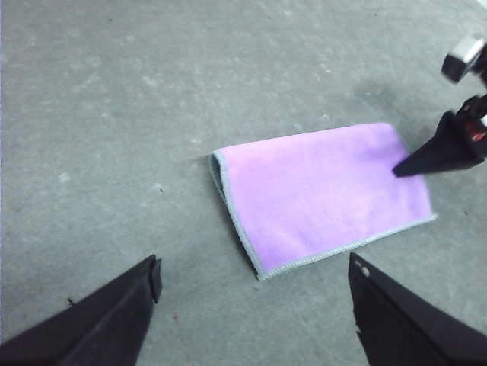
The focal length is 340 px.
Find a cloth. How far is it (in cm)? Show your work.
Pixel: (308, 197)
Endpoints: (303, 134), (343, 250)
Size in pixels = sqrt((343 - 303)**2 + (250 - 134)**2) = 123 px
True size ~ 13.2 cm
Distance from the camera = focal length * true size / size in pixels = 340 * 13.2 / 123 = 36.5 cm
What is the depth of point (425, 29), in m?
0.66
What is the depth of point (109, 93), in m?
0.36
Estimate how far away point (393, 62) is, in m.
0.56
